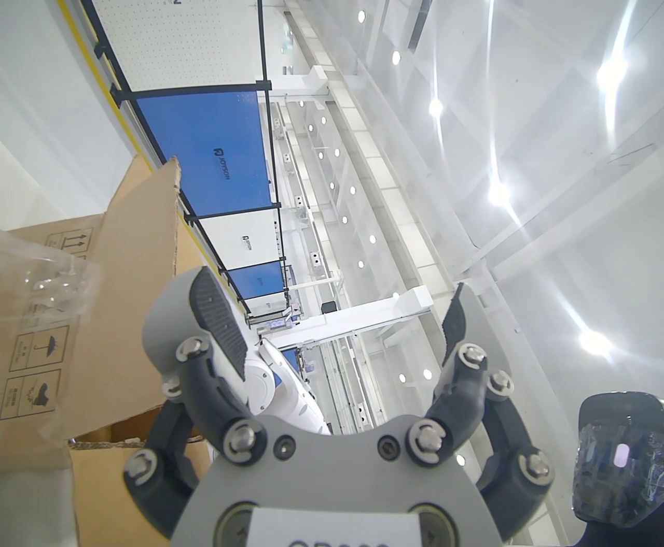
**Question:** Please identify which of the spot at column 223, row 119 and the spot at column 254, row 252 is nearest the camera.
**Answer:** The spot at column 223, row 119.

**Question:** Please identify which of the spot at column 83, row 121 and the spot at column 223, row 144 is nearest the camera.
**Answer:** The spot at column 83, row 121.

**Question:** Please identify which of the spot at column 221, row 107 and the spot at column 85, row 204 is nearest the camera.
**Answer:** The spot at column 85, row 204.

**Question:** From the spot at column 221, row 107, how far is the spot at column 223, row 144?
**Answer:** 0.35 m.

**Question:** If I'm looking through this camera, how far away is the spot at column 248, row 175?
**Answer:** 2.67 m.

